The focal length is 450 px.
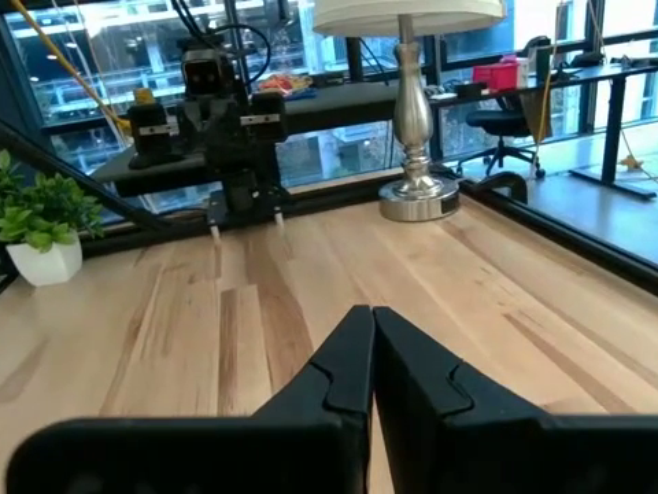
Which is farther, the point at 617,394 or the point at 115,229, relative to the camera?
the point at 115,229

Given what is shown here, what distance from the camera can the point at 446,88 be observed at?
266.7 cm

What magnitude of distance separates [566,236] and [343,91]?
866 mm

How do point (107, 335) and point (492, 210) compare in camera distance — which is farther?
point (492, 210)

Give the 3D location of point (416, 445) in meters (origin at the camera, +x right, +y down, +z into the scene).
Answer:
(0.014, 0.031, 0.070)

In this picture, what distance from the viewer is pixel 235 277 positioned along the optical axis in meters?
0.578

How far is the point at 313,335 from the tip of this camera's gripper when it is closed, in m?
0.332

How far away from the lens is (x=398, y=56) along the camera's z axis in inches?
24.85

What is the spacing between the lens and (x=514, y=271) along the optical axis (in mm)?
497

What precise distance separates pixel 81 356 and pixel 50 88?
360.2cm

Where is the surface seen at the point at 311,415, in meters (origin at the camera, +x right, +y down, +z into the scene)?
(-0.002, 0.022, 0.058)

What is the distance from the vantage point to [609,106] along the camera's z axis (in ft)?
9.832

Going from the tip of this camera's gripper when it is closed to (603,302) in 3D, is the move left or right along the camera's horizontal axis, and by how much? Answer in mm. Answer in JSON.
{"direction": "right", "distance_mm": 249}

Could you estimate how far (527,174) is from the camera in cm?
350.4

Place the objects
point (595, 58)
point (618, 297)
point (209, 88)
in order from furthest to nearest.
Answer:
point (595, 58) > point (209, 88) > point (618, 297)

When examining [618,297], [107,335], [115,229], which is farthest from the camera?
[115,229]

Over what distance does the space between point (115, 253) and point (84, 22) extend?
3286 millimetres

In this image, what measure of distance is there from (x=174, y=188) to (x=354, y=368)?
100.3 cm

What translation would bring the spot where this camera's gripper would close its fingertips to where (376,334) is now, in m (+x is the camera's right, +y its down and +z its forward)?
(-0.002, -0.002, -0.021)

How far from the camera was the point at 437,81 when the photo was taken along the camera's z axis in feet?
11.485

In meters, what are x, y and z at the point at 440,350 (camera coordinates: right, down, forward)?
(0.020, 0.019, 0.080)

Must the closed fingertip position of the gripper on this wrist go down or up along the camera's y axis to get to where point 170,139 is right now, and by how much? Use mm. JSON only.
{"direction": "up", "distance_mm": 152}

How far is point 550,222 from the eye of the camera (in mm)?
570

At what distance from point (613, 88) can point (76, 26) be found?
3.747 meters

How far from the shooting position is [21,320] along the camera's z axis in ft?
1.773

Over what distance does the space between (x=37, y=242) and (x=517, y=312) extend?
1.867ft

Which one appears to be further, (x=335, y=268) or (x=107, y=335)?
(x=335, y=268)
